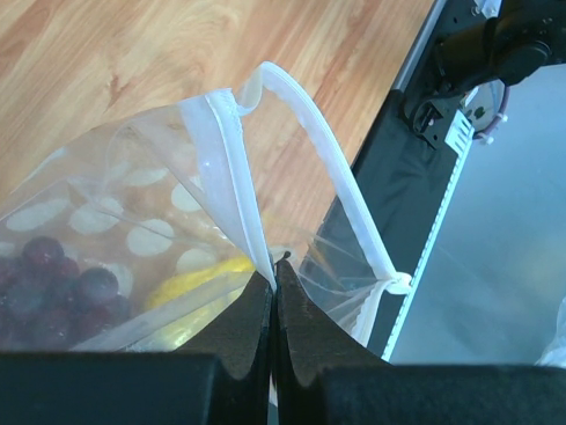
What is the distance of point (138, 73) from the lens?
12.54 inches

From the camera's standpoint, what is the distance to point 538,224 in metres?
0.61

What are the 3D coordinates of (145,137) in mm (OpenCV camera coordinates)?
(-94, -52, 308)

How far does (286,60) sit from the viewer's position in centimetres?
39.2

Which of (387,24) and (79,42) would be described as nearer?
(79,42)

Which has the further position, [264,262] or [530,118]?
[530,118]

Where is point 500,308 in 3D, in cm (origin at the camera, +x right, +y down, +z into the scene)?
(26.9, 11.9, 55.9)

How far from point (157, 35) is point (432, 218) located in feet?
1.07

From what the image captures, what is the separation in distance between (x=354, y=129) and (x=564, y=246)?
16.75 inches

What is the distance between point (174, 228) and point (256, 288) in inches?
8.20

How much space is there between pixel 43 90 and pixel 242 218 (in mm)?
221

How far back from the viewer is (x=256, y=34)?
0.38 metres

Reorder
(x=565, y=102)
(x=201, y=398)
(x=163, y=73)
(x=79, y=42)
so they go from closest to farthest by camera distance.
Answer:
1. (x=201, y=398)
2. (x=79, y=42)
3. (x=163, y=73)
4. (x=565, y=102)

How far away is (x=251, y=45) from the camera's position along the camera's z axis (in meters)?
0.37

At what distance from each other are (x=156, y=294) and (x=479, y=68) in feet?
1.24

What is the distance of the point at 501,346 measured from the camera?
0.56 metres

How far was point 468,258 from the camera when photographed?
524 millimetres

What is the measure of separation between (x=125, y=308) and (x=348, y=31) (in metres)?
0.32

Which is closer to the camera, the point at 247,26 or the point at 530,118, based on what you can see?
the point at 247,26

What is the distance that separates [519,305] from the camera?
58.3cm

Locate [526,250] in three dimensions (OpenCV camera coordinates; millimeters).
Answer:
(320, 50, 596)

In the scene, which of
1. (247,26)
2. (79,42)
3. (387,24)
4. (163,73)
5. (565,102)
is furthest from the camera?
(565,102)

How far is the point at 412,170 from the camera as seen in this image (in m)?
0.47
